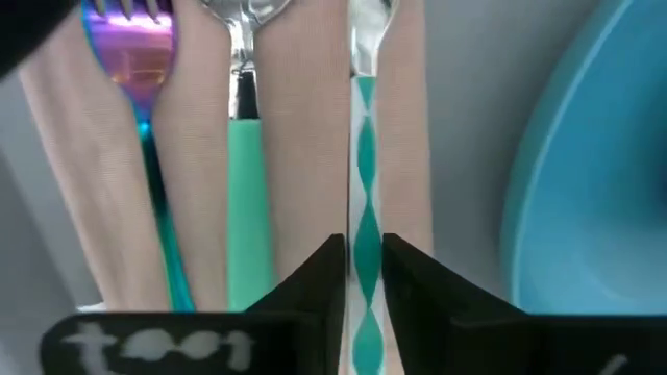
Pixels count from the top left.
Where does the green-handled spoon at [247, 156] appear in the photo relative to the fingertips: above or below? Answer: above
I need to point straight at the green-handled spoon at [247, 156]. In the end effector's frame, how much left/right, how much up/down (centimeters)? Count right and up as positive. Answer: -4.2, 2.5
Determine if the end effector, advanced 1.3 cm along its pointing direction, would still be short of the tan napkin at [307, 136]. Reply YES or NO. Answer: YES
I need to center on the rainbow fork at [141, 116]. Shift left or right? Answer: left
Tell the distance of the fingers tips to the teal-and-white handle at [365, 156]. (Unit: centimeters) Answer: 3.7
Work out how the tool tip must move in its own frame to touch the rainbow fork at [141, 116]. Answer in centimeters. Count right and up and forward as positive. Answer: -7.5, 4.1, 1.7
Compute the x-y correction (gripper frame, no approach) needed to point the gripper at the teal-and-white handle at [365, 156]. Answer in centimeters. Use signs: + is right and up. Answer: 0.1, 2.4
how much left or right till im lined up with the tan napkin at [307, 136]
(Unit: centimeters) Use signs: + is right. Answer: -2.0
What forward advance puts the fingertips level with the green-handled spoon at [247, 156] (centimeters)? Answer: 2.1
